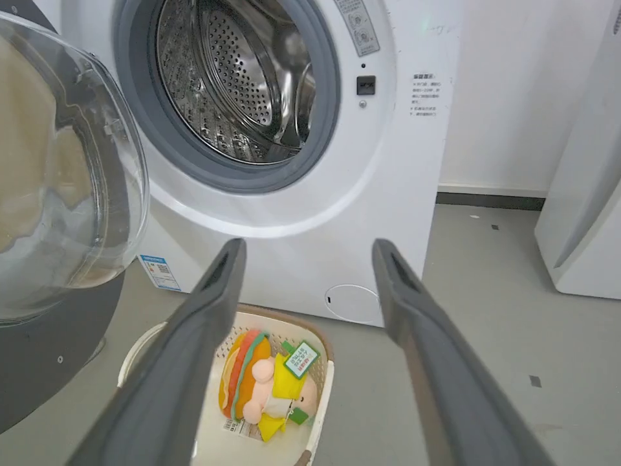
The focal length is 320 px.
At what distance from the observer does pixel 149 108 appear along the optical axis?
0.500 m

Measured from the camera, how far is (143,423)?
0.055m

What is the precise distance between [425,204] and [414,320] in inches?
15.22

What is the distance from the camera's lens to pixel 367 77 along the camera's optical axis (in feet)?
1.234

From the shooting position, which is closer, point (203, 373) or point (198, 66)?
point (203, 373)

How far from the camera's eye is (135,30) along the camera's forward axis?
1.402ft

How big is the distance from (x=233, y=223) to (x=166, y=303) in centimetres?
34.6

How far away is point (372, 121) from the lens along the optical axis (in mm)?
406

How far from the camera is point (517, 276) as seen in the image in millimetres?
743

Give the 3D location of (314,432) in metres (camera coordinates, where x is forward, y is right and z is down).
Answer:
(0.379, 0.005, 0.237)

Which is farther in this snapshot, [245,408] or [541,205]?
[541,205]

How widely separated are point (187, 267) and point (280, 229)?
262mm

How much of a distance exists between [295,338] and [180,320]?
1.554 ft

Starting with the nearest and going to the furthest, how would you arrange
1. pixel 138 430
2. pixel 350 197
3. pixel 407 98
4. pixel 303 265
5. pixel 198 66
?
pixel 138 430, pixel 407 98, pixel 350 197, pixel 303 265, pixel 198 66

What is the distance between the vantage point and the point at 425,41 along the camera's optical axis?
1.063 ft

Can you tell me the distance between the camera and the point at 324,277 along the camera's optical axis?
0.586 m

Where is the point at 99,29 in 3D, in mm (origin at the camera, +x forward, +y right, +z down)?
(428, -297, -287)

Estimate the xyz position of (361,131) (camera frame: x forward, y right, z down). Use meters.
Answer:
(0.418, 0.066, -0.133)

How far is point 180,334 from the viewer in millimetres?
74

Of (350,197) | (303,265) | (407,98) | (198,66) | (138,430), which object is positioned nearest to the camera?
(138,430)

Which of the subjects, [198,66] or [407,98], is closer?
[407,98]

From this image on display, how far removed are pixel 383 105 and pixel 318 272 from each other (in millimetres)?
307

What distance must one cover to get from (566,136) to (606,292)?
0.382 meters
